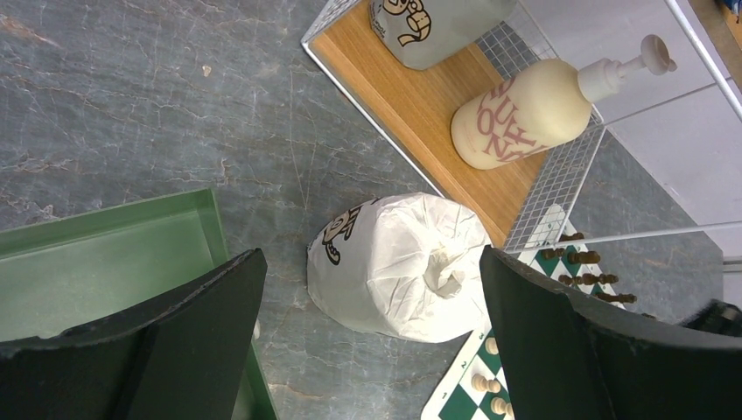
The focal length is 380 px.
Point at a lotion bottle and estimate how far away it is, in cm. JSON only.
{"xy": [529, 115], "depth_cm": 32.5}
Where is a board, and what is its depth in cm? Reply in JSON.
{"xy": [457, 402], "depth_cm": 36.8}
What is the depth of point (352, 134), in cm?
36.1
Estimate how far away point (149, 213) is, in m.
0.24
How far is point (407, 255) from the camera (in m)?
0.23
